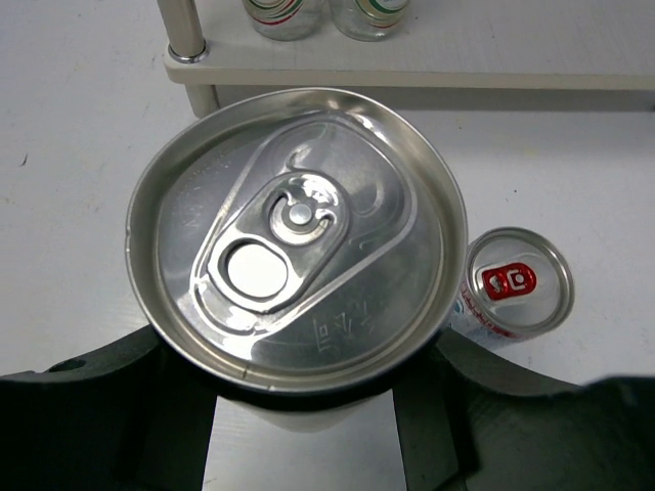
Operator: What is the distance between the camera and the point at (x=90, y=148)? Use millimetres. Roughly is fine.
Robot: Approximately 336 mm
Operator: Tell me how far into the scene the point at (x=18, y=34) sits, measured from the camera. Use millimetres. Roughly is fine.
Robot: Approximately 375 mm
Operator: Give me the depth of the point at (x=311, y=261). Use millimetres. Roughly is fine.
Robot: Approximately 99 mm
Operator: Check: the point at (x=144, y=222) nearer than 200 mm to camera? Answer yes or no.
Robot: Yes
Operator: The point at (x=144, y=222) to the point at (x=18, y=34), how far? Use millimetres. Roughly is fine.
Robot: Approximately 411 mm
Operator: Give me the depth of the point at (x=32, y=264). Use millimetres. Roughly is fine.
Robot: Approximately 297 mm
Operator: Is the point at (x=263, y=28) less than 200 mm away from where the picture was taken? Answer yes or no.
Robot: No
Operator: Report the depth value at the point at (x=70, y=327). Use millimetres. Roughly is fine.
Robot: Approximately 283 mm
